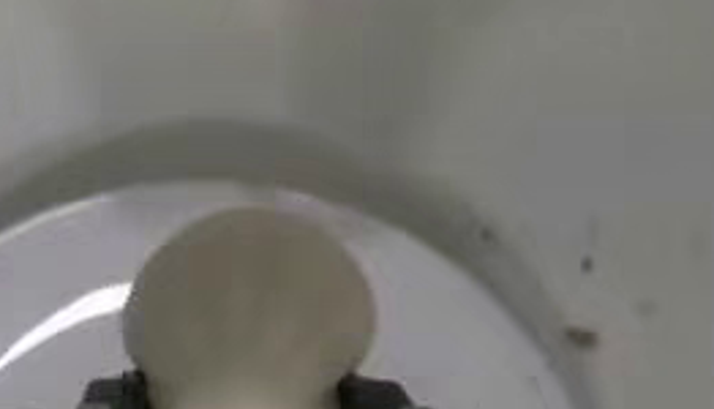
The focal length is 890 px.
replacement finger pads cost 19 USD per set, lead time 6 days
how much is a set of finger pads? A set of finger pads costs 19 USD.
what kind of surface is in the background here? A plain pale grey surface with a few small dark specks on it.
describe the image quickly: A blurry close-up of a rounded beige object between two dark gripper tips, over a shiny white round item on a pale grey surface with a few dark specks.
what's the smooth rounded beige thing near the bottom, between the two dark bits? Can't tell for sure, it's a blurry, smooth, rounded beige object that could be a bun.
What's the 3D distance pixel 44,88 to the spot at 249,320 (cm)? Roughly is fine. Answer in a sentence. The actual distance between pixel 44,88 and the spot at 249,320 is close to 16 cm.
